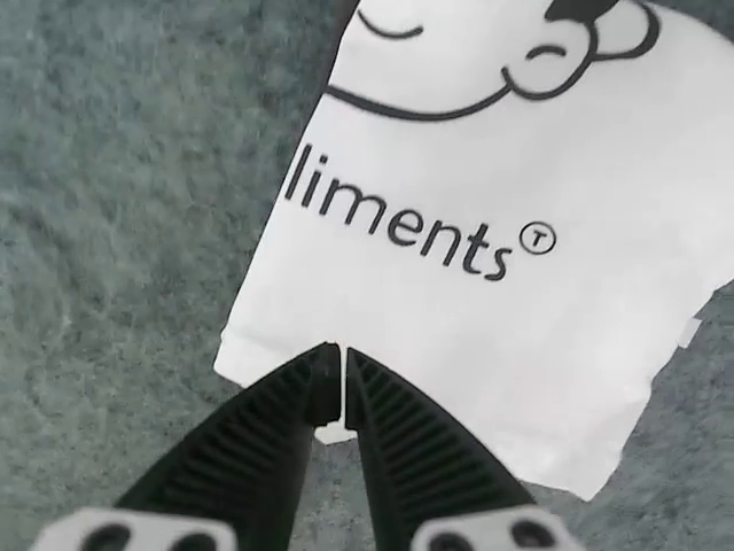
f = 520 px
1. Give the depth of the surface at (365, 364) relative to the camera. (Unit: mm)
About 124 mm.
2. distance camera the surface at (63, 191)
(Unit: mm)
Roughly 207 mm from the viewpoint.
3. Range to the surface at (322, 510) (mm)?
Looks like 268 mm.
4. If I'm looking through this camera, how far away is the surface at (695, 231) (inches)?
The depth is 7 in.
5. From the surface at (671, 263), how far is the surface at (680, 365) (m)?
Roughly 0.10 m.
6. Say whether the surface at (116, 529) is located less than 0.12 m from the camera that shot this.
Yes
